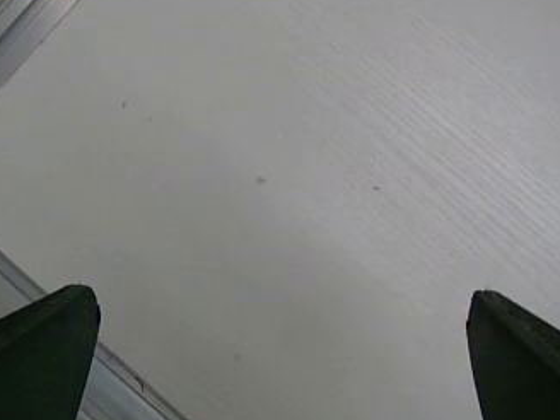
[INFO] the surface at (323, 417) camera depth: 38 cm
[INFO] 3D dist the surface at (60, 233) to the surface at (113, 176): 5 cm
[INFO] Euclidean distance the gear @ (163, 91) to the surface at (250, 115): not in the image
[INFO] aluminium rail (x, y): (111, 408)
